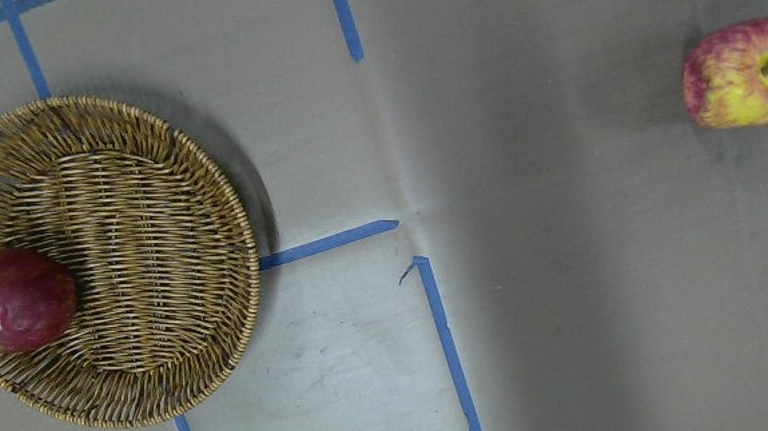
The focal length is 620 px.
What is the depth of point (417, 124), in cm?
46.5
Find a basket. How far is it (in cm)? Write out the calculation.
Position in the image: (90, 182)
Opposite edges: (111, 102), (111, 426)
Apparent size = 426 - 102 = 324 px
Actual size ≈ 25.0 cm
Depth = focal length * actual size / apparent size = 620 * 25.0 / 324 = 47.8 cm
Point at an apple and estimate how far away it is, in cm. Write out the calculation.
Position in the image: (748, 71)
Opposite edges: (743, 23), (753, 124)
Apparent size = sqrt((753 - 743)^2 + (124 - 23)^2) = 101 px
Actual size ≈ 6.2 cm
Depth = focal length * actual size / apparent size = 620 * 6.2 / 101 = 38.1 cm
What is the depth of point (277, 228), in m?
0.49
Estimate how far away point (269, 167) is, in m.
0.48
